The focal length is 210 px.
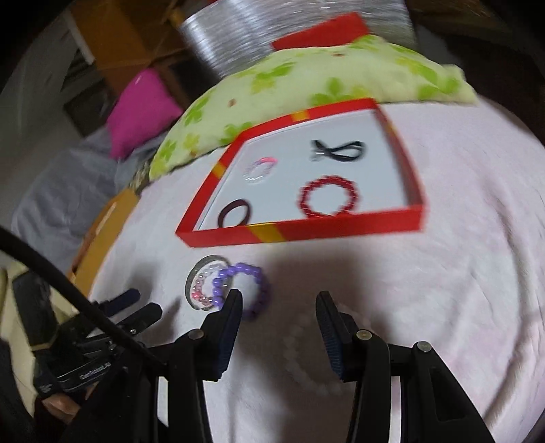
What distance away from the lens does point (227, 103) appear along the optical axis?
40.3 cm

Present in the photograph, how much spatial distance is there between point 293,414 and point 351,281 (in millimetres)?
111

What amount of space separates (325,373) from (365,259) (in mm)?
93

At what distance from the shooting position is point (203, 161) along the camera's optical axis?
0.460m

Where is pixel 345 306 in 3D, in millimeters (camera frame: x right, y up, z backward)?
(51, -49, -143)

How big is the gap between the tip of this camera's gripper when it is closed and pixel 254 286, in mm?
62

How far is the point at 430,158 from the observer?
0.189 m

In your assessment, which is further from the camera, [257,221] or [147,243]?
[147,243]

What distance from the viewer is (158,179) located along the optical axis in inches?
22.93

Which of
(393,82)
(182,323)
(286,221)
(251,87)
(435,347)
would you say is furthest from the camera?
(251,87)

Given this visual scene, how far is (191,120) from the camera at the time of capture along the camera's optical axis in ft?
1.503

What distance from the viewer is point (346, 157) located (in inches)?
9.02

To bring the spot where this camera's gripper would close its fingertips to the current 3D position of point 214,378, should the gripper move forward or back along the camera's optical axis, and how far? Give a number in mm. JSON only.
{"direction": "back", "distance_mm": 62}

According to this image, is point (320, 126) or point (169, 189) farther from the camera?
point (169, 189)

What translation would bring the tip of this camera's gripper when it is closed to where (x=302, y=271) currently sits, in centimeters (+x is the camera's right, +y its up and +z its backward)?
(2.1, 1.0, -4.7)

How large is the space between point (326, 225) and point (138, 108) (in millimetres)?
944

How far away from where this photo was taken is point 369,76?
274 mm

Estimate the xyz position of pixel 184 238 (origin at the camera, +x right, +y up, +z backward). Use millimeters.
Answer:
(-116, 2, -245)

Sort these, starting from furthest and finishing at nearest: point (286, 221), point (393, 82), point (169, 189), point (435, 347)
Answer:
1. point (169, 189)
2. point (393, 82)
3. point (286, 221)
4. point (435, 347)

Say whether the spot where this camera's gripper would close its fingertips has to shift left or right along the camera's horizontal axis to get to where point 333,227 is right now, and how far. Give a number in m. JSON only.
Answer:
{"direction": "right", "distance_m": 0.046}

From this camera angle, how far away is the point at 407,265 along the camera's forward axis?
0.454ft

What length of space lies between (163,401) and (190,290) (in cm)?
13.7

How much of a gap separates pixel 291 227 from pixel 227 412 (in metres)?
0.170

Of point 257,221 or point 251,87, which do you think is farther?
point 251,87

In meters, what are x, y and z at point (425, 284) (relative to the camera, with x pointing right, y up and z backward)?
(0.110, -0.033, -0.123)

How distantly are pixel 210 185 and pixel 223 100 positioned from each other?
26.8 centimetres

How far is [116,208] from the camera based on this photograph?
1.601 ft
